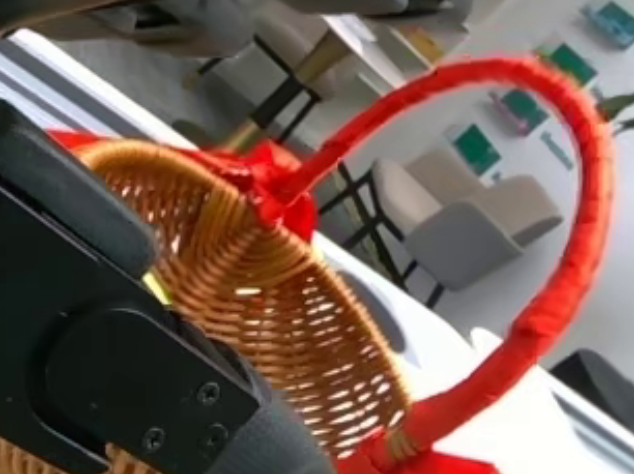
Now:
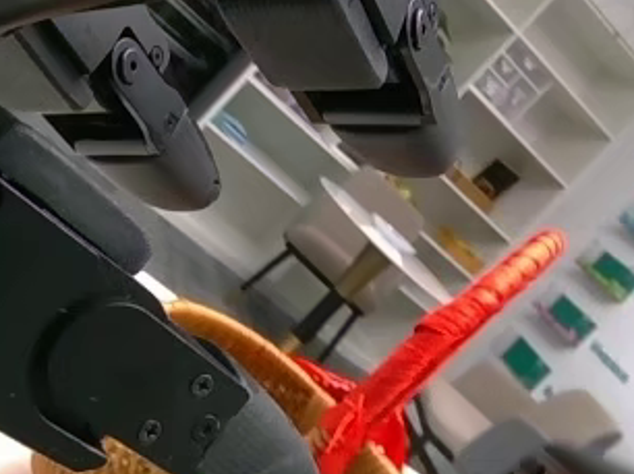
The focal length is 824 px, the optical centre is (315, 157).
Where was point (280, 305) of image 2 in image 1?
[239, 88]
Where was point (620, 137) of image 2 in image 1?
out of view
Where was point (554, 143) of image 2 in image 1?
out of view
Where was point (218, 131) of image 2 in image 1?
out of view
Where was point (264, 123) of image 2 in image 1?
out of view
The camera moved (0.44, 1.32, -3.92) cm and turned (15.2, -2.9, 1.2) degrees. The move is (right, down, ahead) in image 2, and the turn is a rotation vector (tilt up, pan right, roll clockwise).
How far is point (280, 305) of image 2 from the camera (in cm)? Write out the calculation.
Same point in image 1: (239, 88)
Lens distortion: small
Without the rotation = (239, 88) rotated by (-15.2, 2.9, -1.2) degrees = (281, 310)
Parallax in y = 310 - 305 = 5 px, too small to triangulate
Depth by eye: about 397.6 cm
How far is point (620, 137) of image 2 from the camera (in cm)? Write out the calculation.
Same point in image 1: out of view, so can't triangulate
Depth by eye: about 404.9 cm
